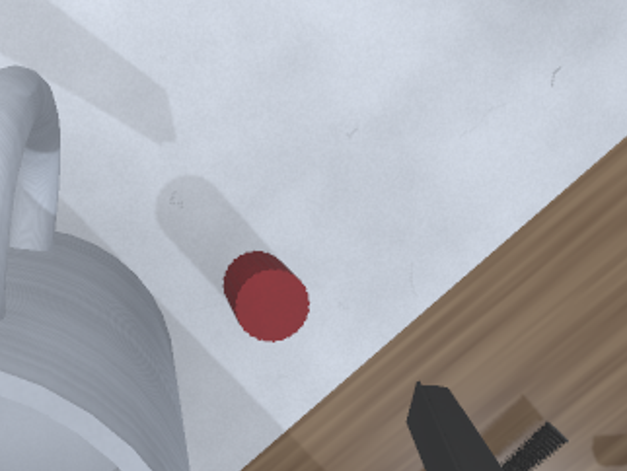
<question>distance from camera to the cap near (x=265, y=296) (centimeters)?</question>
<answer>16.3</answer>
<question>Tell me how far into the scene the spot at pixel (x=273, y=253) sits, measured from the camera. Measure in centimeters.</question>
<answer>18.7</answer>
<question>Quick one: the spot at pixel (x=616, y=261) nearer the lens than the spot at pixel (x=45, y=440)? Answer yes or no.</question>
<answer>No</answer>
